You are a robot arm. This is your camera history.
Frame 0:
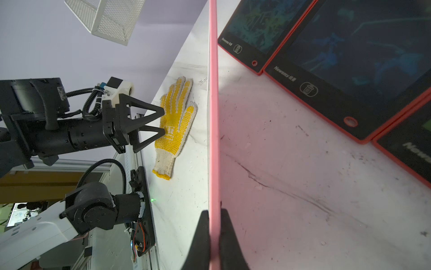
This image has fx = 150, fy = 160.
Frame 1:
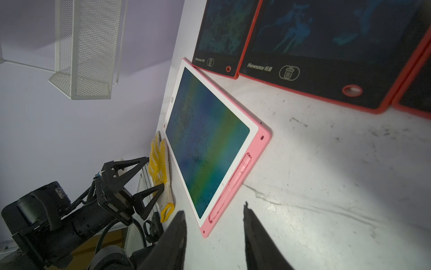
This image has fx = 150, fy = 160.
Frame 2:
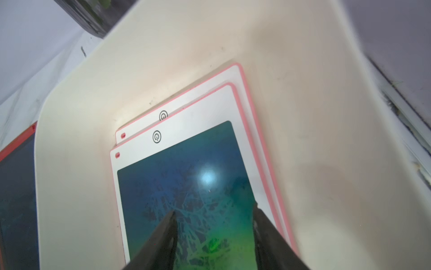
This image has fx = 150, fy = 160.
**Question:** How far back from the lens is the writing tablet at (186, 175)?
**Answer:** ~16.2cm.

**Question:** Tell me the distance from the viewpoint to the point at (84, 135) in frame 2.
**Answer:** ~18.6cm.

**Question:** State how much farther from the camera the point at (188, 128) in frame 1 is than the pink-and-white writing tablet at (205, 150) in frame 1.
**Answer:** ~5.3cm.

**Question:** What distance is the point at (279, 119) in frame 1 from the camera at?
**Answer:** ~15.6cm.

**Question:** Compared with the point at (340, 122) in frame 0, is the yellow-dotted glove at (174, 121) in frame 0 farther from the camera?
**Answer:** Yes.

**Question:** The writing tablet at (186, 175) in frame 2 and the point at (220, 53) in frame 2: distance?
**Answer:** ~12.5cm.

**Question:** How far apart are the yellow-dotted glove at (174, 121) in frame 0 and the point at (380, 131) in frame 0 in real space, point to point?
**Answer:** ~32.8cm.

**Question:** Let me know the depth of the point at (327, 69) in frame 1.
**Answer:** ~12.3cm.

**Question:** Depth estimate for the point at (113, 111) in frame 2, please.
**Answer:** ~19.4cm.

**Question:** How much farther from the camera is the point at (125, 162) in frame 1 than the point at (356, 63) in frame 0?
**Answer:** 15.9cm.

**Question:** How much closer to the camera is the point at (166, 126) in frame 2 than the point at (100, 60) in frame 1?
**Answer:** 10.1cm.

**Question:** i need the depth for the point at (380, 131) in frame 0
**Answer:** ~13.3cm.

